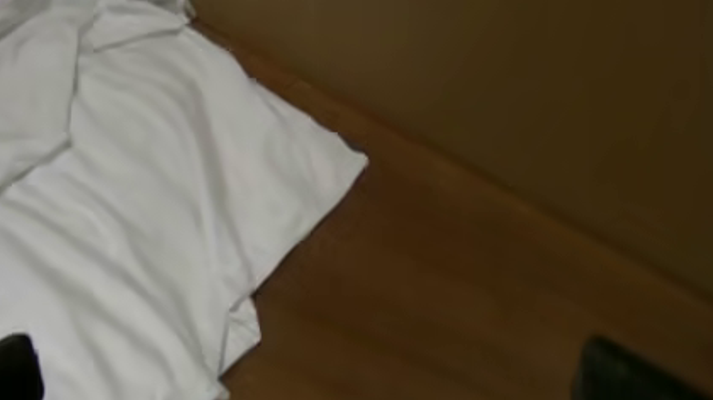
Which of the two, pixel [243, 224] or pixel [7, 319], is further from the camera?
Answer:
pixel [243, 224]
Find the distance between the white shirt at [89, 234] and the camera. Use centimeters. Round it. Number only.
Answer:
36
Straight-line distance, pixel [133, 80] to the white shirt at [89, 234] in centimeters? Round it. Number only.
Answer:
15
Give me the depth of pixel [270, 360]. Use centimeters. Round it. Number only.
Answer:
39
